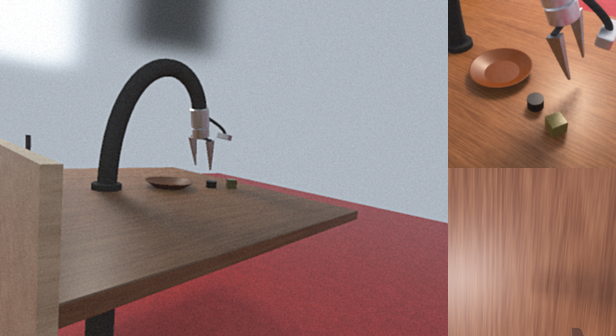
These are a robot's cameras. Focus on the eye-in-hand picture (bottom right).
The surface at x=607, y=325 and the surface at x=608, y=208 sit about 10.0 centimeters from each other.
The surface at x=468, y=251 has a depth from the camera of 20.3 centimeters.
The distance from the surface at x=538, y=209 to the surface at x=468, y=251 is 7.4 centimeters.
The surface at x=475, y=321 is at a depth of 20.8 centimeters.
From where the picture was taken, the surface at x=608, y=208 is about 17.0 centimeters away.
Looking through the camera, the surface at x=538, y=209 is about 18.4 centimeters away.
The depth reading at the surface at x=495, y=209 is 19.3 centimeters.
